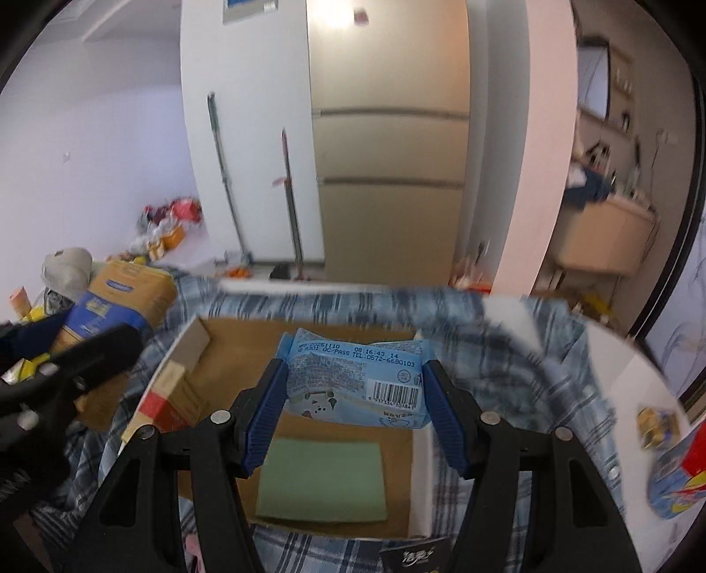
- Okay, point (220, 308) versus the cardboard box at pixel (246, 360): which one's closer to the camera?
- The cardboard box at pixel (246, 360).
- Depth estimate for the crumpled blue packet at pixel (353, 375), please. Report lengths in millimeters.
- 109 millimeters.
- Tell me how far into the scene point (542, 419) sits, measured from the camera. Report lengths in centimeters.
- 18 centimeters.
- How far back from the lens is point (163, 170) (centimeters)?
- 226 centimeters.
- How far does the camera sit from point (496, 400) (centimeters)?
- 21 centimeters.
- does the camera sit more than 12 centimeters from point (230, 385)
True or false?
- True.
